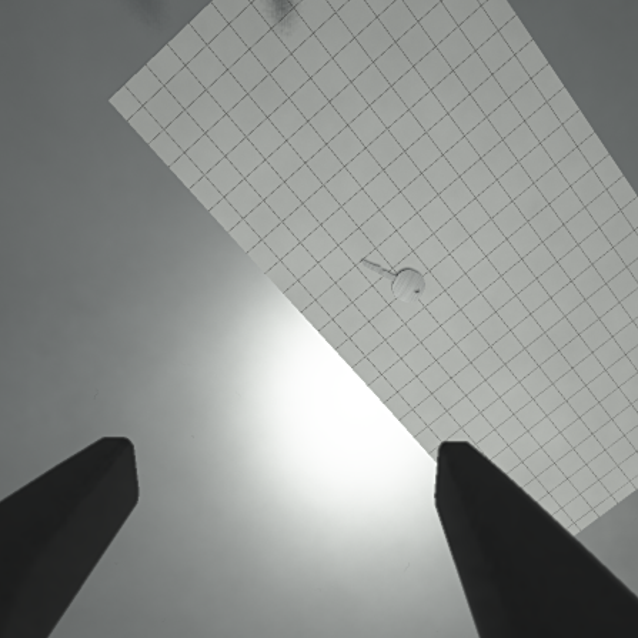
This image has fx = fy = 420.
the depth at the key @ (403, 283)? Roughly is fine.
=> 37 cm.
Give the depth of the surface at (297, 560) relative to the camera. Roughly is fine.
=> 43 cm.
distance camera the surface at (263, 547)
Roughly is fine.
=> 43 cm.
Which has the lower depth value, the surface at (630, 373) or the surface at (543, 70)?
=> The surface at (543, 70).
So is the surface at (296, 259) further from the camera than 80 cm, would you say? (Y/N)
=> N.
Any idea how far the surface at (367, 436) is from the key @ (403, 283)? Roughly is fine.
=> 15 cm.
